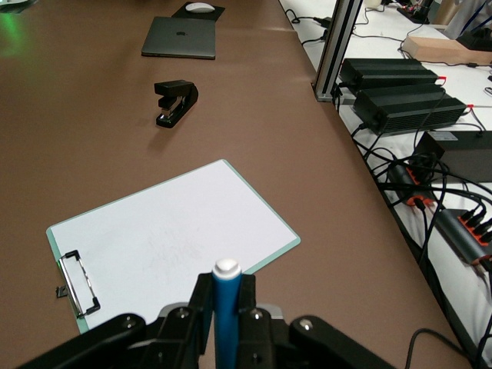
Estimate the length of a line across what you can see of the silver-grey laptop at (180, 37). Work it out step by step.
Physical span ≈ 20.9 cm
Edge pixels: (147, 36), (214, 39)
Apparent span = √((214 - 147)² + (39 - 36)²) = 67 px
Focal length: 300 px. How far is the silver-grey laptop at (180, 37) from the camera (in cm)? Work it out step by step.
Distance = focal length · physical span / apparent span = 300 · 20.9 / 67 = 93.6 cm
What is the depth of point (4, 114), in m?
0.602
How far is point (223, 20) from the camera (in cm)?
112.9
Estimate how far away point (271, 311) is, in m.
0.150
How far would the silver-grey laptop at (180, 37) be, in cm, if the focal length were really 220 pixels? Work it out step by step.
Distance = focal length · physical span / apparent span = 220 · 20.9 / 67 = 68.6 cm
